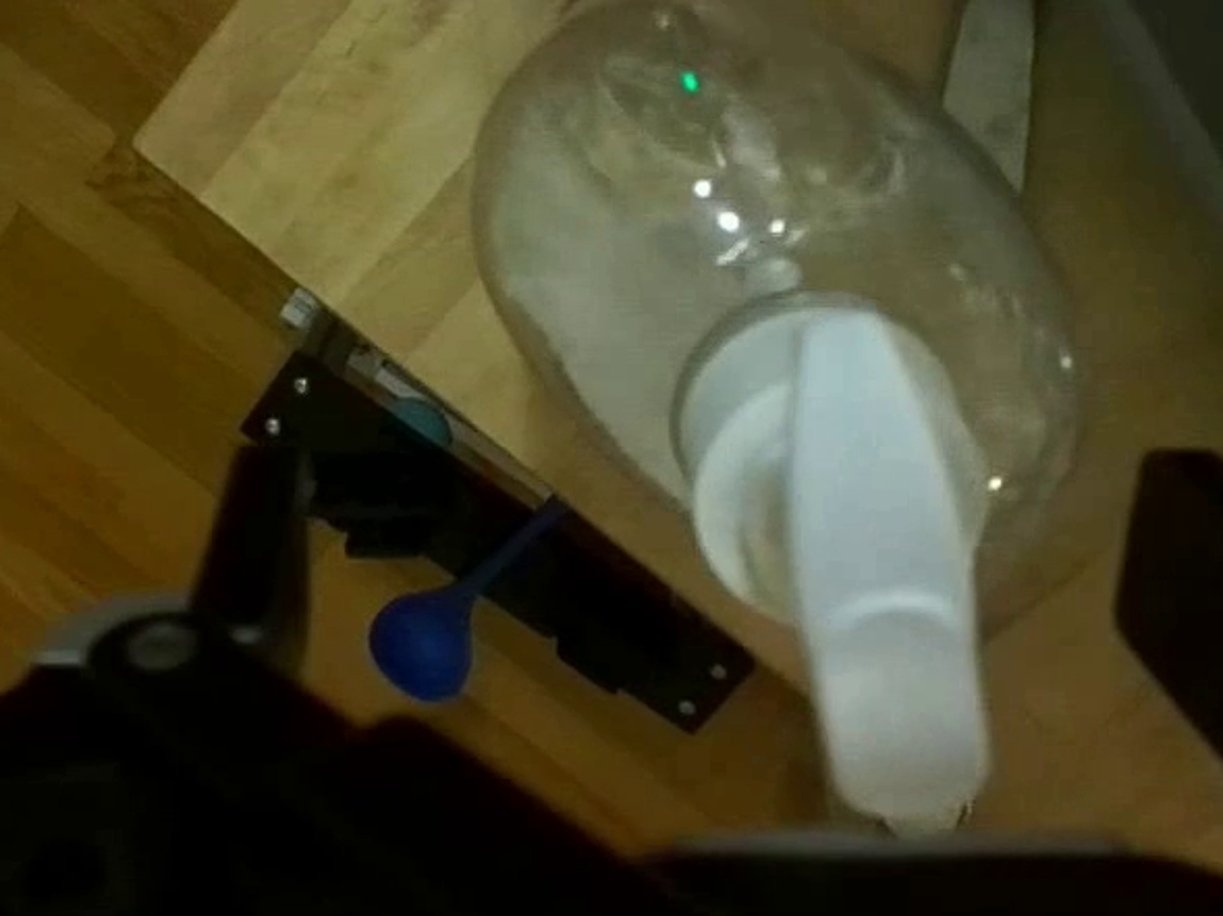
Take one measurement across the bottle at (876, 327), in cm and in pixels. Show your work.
True size ≈ 6.1 cm
Edge pixels: (655, 485), (1024, 222)
Size in the image = √((1024 - 655)² + (485 - 222)²) = 453 px
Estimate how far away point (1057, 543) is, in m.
0.403
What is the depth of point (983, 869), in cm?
9.4
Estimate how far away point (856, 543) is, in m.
0.127
